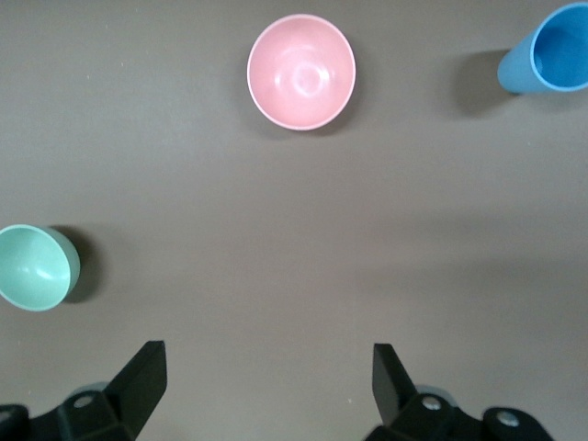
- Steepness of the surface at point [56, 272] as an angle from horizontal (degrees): 13
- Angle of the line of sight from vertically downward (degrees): 13
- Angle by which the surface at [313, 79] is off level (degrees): 9
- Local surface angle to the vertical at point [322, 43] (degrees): 41
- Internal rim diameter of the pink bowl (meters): 0.13
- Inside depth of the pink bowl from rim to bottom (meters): 0.04
